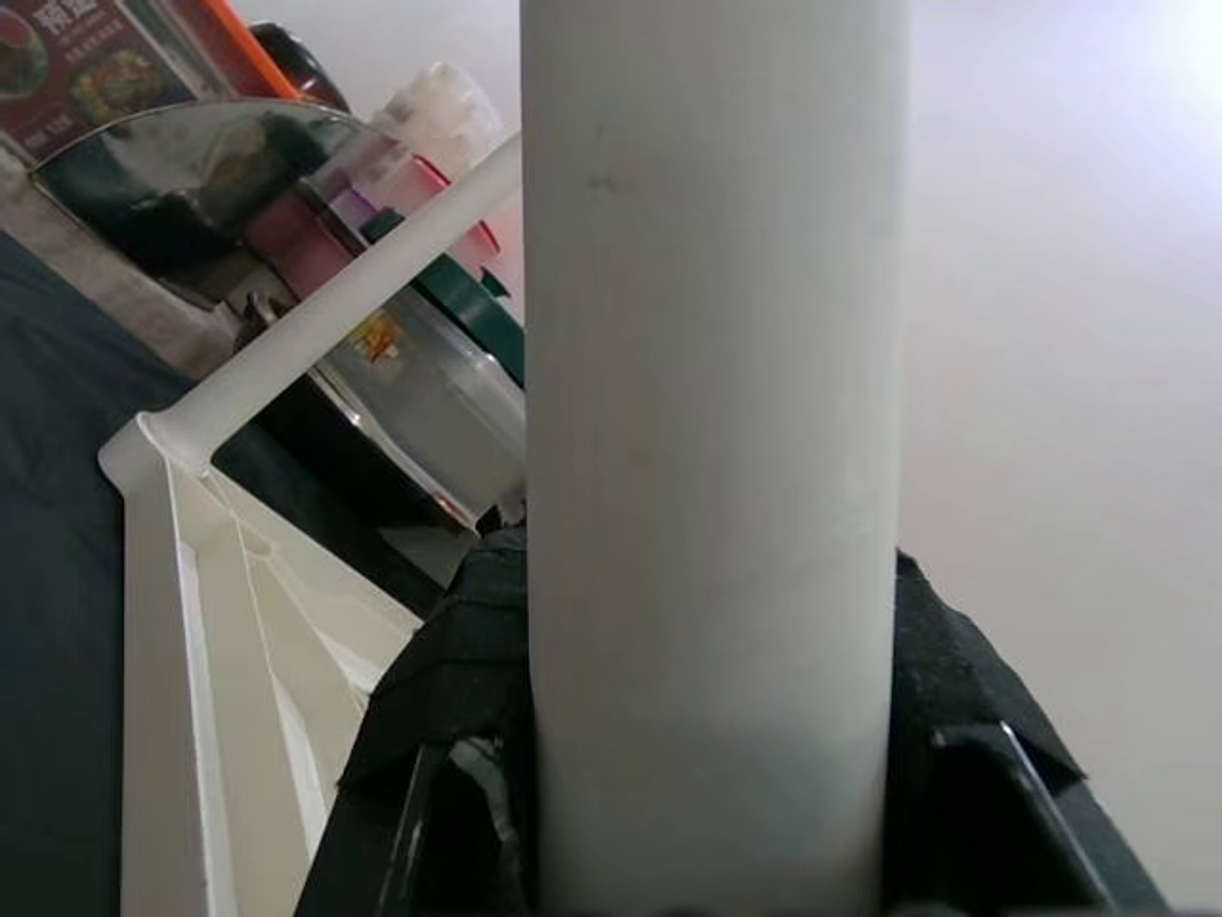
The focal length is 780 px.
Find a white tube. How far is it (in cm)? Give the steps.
Location: (715, 144)
Opposite edges: (529, 457), (896, 457)
Size in the image = 896 - 529 = 367 px
True size ≈ 2.8 cm
Depth = focal length · true size / size in the image = 780 · 2.8 / 367 = 6.0 cm
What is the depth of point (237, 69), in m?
0.899
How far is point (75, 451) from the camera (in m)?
0.464
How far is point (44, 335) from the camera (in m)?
0.548
